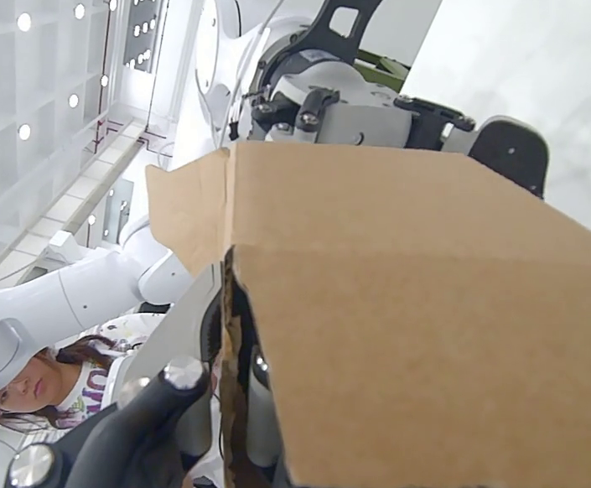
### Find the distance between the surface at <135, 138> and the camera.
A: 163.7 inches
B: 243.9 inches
B: 243.9 inches

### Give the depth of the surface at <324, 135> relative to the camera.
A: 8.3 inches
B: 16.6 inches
A: 8.3 inches

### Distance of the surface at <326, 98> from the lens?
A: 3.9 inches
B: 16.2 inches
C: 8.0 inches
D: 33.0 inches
C: 8.0 inches

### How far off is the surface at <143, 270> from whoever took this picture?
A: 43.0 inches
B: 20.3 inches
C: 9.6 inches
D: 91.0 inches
B: 20.3 inches

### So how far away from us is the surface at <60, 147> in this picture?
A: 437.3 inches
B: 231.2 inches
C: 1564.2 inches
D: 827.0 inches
B: 231.2 inches

